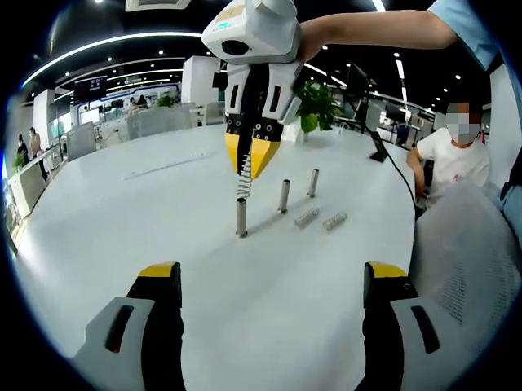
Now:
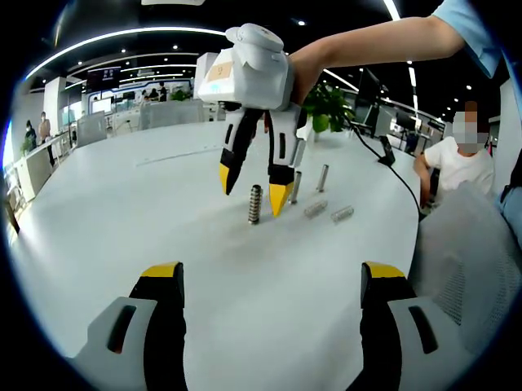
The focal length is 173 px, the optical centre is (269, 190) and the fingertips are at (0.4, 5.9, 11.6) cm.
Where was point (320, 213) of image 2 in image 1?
[311, 221]
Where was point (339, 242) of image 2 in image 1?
[334, 249]
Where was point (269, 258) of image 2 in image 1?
[262, 270]
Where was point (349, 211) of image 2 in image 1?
[342, 216]
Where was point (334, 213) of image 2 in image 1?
[326, 221]
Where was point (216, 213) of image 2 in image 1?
[206, 227]
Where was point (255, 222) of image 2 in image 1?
[244, 235]
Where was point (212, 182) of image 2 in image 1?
[202, 192]
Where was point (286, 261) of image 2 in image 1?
[279, 272]
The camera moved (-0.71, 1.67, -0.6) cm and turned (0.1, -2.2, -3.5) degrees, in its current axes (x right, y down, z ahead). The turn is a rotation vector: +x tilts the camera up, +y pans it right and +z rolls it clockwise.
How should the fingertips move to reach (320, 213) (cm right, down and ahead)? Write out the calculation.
Same point in image 1: (311, 221)
Lens distortion: small
Without the rotation = (311, 221) rotated by (-0.1, 2.2, 3.5) degrees = (316, 224)
Shift in y = 224 - 213 = 11 px
Pixels from centre = 224 - 190 = 34 px
Depth = (focal length × move down - pixels from centre × move ahead) / shift = (173 × 1.67 - 34 × (-0.6)) / 11 = (288.91 - (-20.4)) / 11 = 309.31 / 11 = 28.1 cm
Right of the camera ≈ 8.6 cm
Down from the camera ≈ 3.8 cm
From the fingertips = (right, down, depth) - fingertips = (8.6, 3.8, 28.1) - (0.4, 5.9, 11.6) = (8.2, -2.1, 16.5) cm
Would the fingertips close on that exact spot? no
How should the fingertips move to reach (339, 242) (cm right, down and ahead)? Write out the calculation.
Same point in image 1: (334, 249)
Lens distortion: too large to triangulate
Estimated depth ≈ 23.0 cm
Right of the camera ≈ 10.3 cm
Down from the camera ≈ 7.5 cm
From the fingertips = (right, down, depth) - fingertips = (10.3, 7.5, 23.0) - (0.4, 5.9, 11.6) = (9.9, 1.6, 11.4) cm
Would the fingertips close on that exact spot? no
